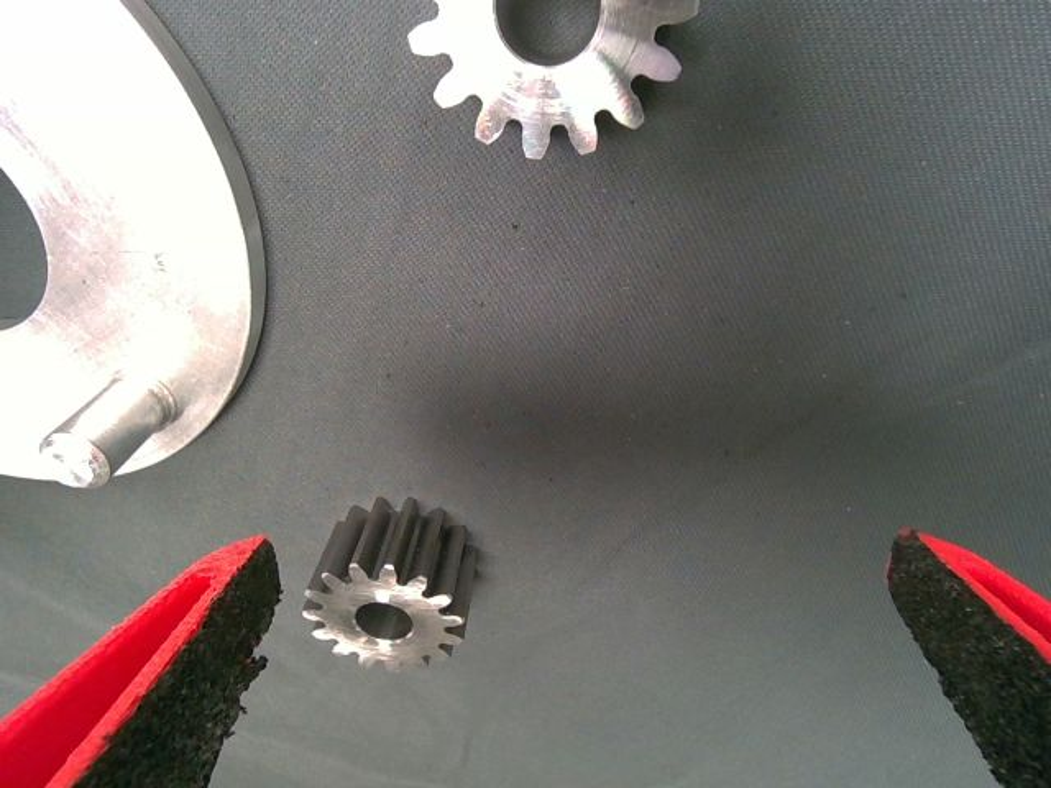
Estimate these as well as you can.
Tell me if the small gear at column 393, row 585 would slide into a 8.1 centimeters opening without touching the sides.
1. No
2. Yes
2
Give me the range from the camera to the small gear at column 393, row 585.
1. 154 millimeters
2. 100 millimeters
1
